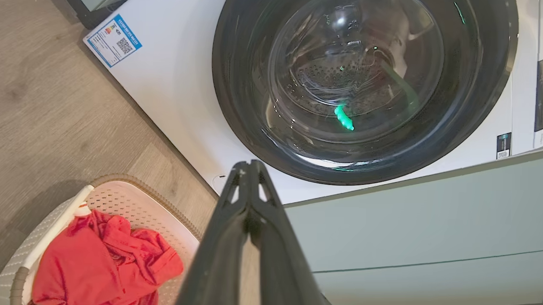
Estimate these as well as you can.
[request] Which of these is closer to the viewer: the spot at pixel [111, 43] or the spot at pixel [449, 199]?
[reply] The spot at pixel [111, 43]
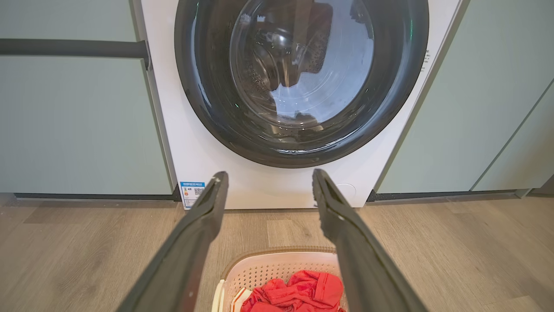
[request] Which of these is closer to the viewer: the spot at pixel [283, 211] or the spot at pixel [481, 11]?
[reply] The spot at pixel [481, 11]
